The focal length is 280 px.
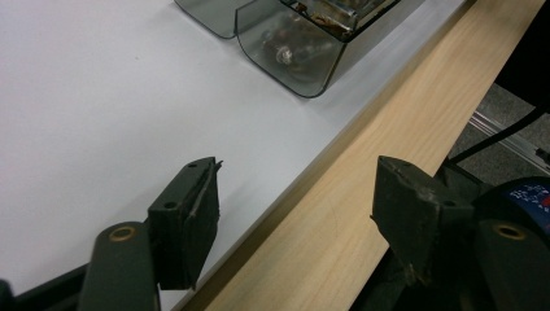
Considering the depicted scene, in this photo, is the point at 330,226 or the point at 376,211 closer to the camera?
the point at 376,211

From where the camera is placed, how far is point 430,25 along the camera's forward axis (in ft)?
0.75

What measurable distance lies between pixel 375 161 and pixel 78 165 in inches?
6.14

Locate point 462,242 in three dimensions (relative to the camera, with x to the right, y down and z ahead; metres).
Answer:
(0.045, 0.021, 0.066)

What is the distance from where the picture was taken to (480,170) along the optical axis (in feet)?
3.01

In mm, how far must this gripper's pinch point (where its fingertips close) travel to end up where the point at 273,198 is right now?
23

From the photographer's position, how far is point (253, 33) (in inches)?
5.79

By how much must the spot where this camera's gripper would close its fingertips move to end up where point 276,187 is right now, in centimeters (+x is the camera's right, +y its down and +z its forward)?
(-0.9, 0.8, 1.9)

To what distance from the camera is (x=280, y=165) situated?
0.451 ft

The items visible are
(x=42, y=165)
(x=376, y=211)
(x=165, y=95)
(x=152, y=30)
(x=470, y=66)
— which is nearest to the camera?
(x=376, y=211)

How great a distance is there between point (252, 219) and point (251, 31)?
0.10 m

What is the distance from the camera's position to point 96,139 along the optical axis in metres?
0.13

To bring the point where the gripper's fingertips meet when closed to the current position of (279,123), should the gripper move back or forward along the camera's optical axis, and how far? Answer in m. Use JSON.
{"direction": "forward", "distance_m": 0.037}

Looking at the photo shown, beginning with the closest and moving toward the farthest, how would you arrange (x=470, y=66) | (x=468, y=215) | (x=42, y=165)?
(x=468, y=215) → (x=42, y=165) → (x=470, y=66)

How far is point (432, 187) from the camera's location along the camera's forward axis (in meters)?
0.07

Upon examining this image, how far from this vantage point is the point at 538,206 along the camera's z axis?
0.727 ft

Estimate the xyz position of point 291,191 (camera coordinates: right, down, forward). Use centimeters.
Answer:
(0.9, 1.9, 14.9)

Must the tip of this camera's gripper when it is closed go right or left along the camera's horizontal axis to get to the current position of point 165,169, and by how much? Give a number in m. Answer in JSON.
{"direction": "left", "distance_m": 0.059}

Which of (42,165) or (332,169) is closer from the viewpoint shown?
(42,165)

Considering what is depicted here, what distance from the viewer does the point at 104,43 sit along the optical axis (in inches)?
6.15

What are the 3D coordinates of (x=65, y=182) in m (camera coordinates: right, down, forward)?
(-0.087, 0.011, 0.116)

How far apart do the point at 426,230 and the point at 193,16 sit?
17.2cm

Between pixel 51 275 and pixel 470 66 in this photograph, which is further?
pixel 470 66

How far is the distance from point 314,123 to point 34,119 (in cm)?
13.4

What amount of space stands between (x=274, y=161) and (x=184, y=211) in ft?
0.24

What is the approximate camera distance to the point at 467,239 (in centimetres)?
6.5

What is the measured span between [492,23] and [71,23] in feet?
1.15
